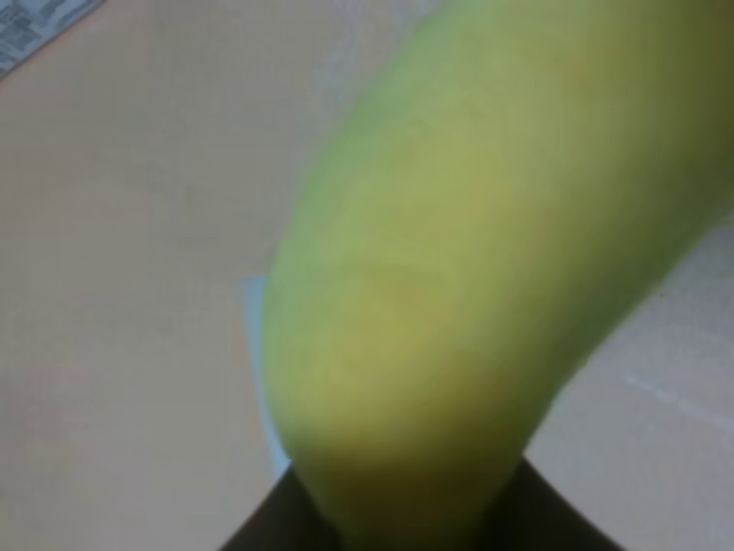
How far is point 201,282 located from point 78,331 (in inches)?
2.35

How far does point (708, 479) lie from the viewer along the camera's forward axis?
28.9 cm

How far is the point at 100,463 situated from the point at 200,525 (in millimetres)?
52

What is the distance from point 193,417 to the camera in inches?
12.13

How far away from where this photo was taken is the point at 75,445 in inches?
12.34

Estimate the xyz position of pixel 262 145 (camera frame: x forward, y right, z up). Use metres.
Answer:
(0.305, -0.045, 0.055)

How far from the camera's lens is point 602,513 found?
0.293m

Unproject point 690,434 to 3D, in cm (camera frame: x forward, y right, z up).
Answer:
(28.9, 13.4, -6.7)

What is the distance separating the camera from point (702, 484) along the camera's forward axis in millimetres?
289

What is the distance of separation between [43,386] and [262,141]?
147 mm

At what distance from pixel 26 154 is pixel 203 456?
0.512ft

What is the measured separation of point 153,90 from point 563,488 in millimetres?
246

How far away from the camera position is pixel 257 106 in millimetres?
305

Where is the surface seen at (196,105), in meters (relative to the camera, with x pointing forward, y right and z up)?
(0.307, -0.074, 0.073)

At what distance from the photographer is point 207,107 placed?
1.007ft

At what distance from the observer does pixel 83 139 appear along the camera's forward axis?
313 millimetres

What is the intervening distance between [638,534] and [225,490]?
175 millimetres

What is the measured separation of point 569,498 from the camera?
0.295 meters
